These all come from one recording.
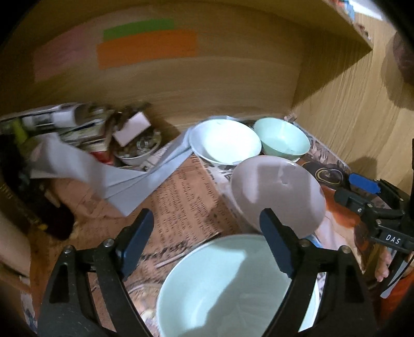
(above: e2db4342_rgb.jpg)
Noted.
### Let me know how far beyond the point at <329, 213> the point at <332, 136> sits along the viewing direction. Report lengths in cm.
9.5

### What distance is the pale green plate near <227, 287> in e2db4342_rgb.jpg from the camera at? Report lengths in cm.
15.7

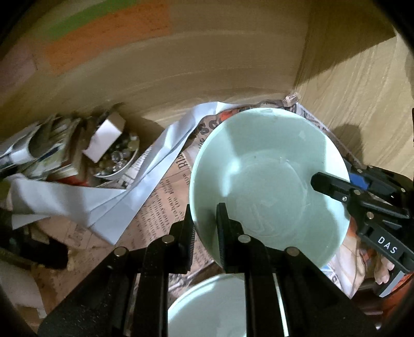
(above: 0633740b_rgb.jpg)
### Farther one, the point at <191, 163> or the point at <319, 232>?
point at <191, 163>

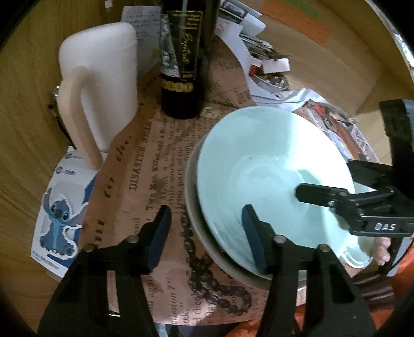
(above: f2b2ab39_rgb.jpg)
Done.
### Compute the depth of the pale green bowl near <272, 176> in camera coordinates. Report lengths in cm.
14.8

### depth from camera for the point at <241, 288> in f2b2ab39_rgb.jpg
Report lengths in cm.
11.2

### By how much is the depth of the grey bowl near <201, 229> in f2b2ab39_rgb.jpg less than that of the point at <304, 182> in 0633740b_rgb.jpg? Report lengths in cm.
5.6

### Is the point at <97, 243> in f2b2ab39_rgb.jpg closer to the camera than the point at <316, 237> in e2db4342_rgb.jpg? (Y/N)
Y

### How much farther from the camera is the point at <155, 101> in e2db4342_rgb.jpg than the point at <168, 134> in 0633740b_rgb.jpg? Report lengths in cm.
5.0

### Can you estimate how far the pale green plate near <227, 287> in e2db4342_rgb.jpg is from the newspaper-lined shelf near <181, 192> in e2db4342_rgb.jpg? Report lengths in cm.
17.3

